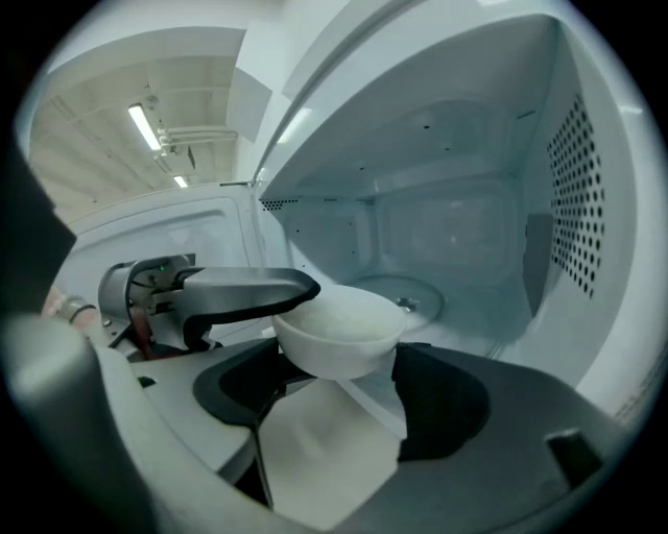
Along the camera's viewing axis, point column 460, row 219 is 0.213 m out.
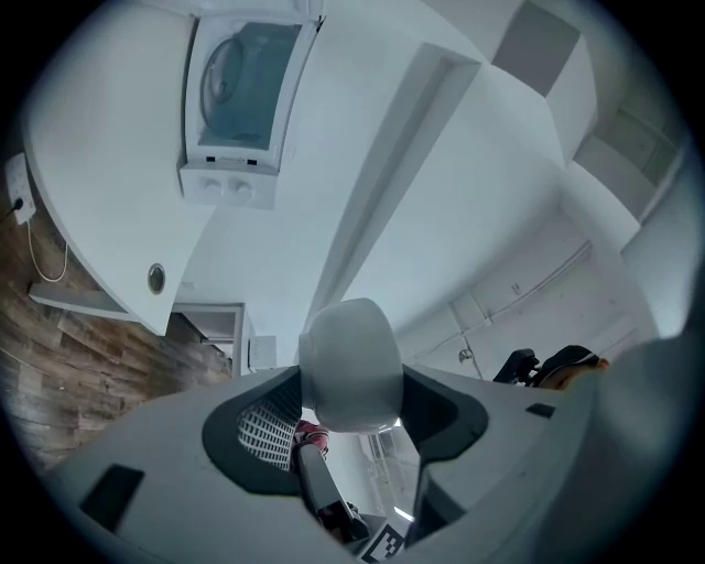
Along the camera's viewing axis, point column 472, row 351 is 1.617 m out.
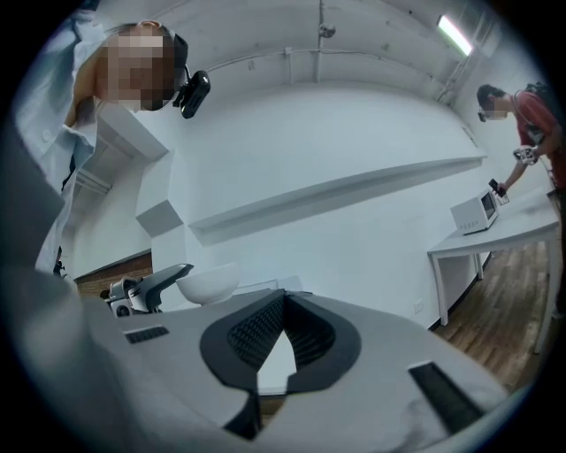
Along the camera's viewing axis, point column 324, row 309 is 0.073 m out.
